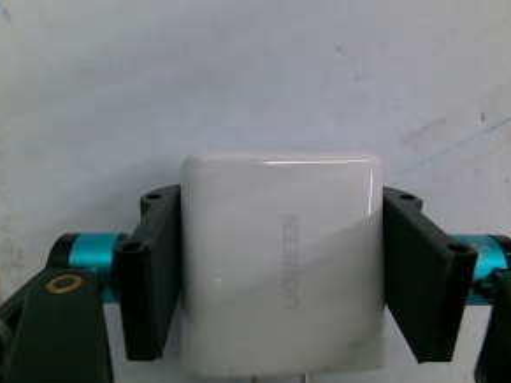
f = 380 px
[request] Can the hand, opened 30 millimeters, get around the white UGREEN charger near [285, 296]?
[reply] no
